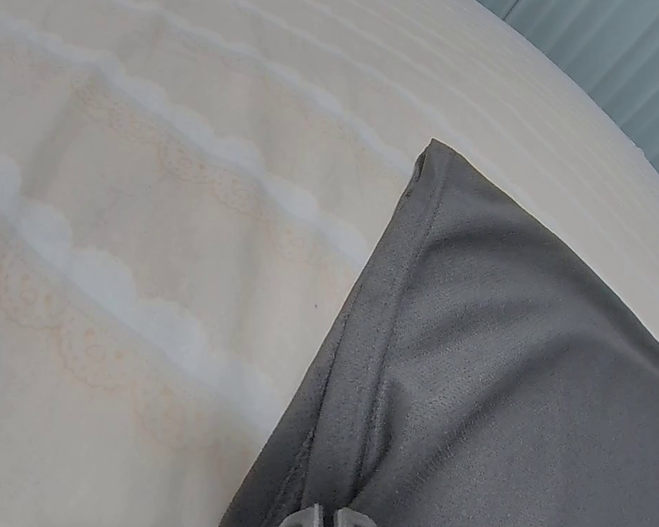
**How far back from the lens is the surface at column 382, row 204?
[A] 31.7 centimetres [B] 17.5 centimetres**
B

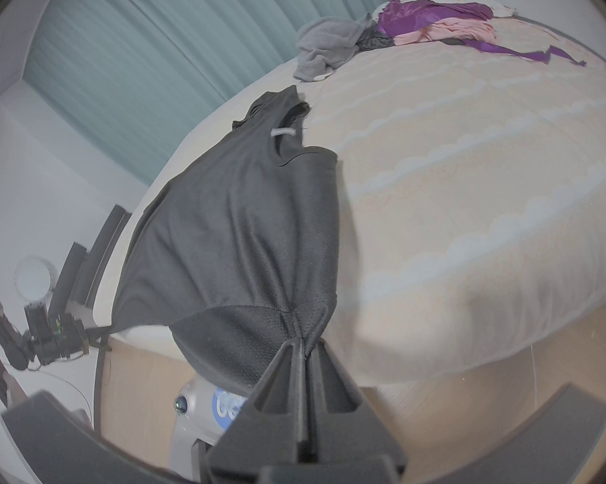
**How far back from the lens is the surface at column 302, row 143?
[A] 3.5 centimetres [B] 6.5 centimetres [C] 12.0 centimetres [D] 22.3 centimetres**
D

